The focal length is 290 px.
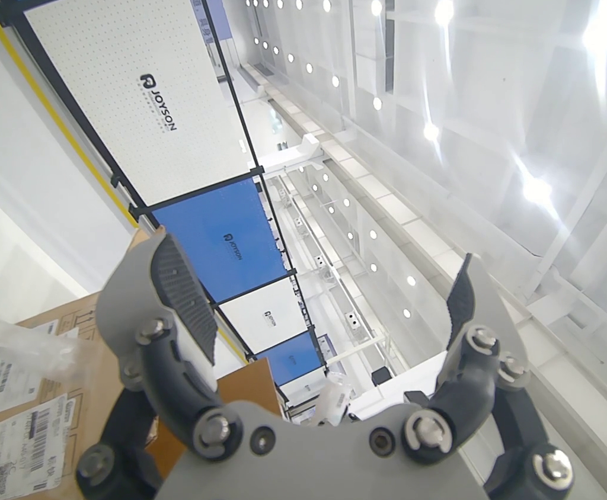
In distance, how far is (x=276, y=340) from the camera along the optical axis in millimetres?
4491

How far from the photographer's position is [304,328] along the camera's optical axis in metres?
4.489

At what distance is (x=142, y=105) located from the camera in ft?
6.787

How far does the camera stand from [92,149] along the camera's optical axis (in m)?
2.170

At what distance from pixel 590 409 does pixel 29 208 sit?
655.1 centimetres

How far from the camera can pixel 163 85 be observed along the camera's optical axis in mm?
2034

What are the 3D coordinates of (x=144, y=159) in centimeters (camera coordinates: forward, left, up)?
(230.9, 128.9, 73.3)

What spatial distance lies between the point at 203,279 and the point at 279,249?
3.086ft

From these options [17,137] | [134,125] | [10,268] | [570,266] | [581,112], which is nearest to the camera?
[10,268]

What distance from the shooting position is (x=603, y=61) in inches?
105.97

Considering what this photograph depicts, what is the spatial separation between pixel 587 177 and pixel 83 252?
216.59 inches

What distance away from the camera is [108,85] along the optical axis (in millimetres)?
1928

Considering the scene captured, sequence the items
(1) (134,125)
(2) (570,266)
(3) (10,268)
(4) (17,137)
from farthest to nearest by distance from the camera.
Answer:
(2) (570,266) → (1) (134,125) → (4) (17,137) → (3) (10,268)

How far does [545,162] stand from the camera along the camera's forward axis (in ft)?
12.466

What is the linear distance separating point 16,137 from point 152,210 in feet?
3.885

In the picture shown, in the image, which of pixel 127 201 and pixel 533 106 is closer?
pixel 127 201

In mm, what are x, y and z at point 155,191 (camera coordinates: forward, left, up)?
(2501, 1293, 510)

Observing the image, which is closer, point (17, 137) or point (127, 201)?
point (17, 137)

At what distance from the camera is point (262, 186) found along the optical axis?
2.823m

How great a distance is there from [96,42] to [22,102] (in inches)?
23.76

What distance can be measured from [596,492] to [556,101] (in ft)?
18.881

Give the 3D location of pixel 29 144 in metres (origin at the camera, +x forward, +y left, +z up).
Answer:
(1.517, 1.488, 0.569)

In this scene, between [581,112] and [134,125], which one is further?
[581,112]
